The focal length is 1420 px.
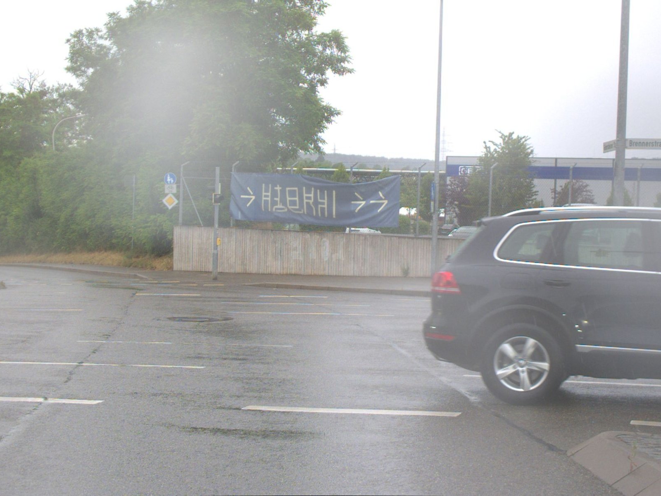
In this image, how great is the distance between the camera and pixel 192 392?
13.1 m

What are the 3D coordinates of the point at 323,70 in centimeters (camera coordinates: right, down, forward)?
(-24, -636, 5092)

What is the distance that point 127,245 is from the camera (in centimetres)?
6299

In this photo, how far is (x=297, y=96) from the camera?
157 feet

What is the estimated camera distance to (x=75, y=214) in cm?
7063

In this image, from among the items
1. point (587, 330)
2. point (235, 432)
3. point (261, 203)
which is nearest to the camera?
point (235, 432)

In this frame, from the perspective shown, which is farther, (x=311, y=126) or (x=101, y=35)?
(x=101, y=35)

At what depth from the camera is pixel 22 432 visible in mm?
10531

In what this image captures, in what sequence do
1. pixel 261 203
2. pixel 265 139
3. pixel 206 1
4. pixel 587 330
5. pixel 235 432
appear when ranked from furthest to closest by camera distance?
pixel 206 1
pixel 265 139
pixel 261 203
pixel 587 330
pixel 235 432

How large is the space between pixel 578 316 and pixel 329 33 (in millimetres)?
40184

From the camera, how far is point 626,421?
1142 centimetres

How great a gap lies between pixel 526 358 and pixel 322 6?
131 feet

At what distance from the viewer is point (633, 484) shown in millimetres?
8156

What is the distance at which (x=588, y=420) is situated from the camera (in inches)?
442

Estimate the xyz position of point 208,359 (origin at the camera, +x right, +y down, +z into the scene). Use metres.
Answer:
(-1.39, 1.27, 16.21)

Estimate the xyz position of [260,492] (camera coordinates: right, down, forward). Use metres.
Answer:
(-0.40, 1.37, 8.02)

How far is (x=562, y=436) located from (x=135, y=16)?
52.8 m

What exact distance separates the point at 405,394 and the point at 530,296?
1.38 metres

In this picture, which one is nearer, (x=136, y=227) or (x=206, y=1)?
(x=206, y=1)

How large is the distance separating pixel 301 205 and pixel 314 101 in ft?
28.0

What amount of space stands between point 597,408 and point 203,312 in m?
14.2

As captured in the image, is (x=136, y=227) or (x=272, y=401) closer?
(x=272, y=401)

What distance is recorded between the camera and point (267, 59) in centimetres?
4736
